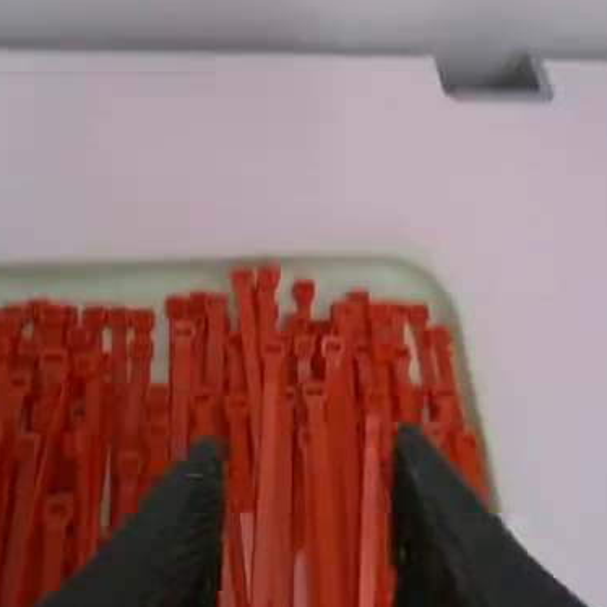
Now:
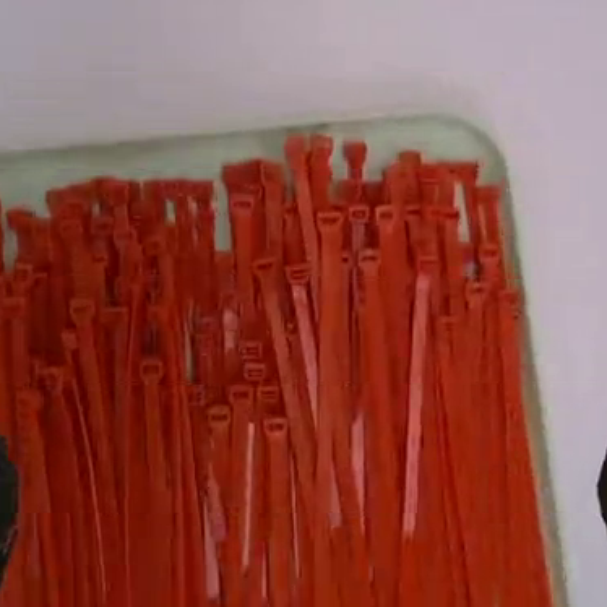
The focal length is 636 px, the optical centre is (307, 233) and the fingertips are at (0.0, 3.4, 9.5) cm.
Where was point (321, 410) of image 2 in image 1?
[255, 568]
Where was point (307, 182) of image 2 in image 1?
[252, 314]
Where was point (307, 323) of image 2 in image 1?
[245, 461]
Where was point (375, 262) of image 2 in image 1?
[321, 396]
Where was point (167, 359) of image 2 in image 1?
[80, 498]
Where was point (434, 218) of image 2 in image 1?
[383, 355]
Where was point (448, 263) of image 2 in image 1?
[400, 403]
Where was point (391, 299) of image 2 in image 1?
[338, 436]
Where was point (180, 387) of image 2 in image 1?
[90, 533]
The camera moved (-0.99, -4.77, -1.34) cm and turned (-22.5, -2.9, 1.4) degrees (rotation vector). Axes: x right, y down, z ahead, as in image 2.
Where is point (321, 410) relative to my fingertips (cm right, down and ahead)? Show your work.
In image 1: (255, 568)
Lens distortion: small
Corrected for the turn = (255, 568) rotated by (22.5, 2.9, -1.4) degrees = (296, 292)
Shift in y = 292 − 410 = -118 px
Pixels from centre = 292 − 233 = 59 px
Depth = (focal length × move down − pixels from centre × move ahead) / shift = (636 × (-4.77) − 59 × (-1.34)) / (-118) = (-3033.72 − (-79.06)) / (-118) = -2954.66 / (-118) = 25.0 cm
Right of the camera = (x − centre x) × depth / focal length = (321 − 307) × 25.0 / 636 = 0.6 cm
Down from the camera = (y − centre y) × depth / focal length = (410 − 233) × 25.0 / 636 = 7.0 cm
Offset = (right, down, depth) − fingertips = (0.6, 7.0, 25.0) − (0.0, 3.4, 9.5) = (0.6, 3.6, 15.5) cm
Between the fingers? no
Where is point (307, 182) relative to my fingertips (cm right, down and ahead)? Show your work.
In image 1: (252, 314)
Lens distortion: small
Corrected for the turn = (252, 314) rotated by (22.5, 2.9, -1.4) degrees = (283, 61)
Shift in y = 61 − 182 = -121 px
Pixels from centre = 61 − 233 = -172 px
Depth = (focal length × move down − pixels from centre × move ahead) / shift = (636 × (-4.77) − (-172) × (-1.34)) / (-121) = (-3033.72 − 230.48) / (-121) = -3264.2 / (-121) = 27.0 cm
Right of the camera = (x − centre x) × depth / focal length = (307 − 307) × 27.0 / 636 = 0.0 cm
Down from the camera = (y − centre y) × depth / focal length = (182 − 233) × 27.0 / 636 = -2.2 cm
Offset = (right, down, depth) − fingertips = (0.0, -2.2, 27.0) − (0.0, 3.4, 9.5) = (0.0, -5.6, 17.5) cm
Between the fingers? no
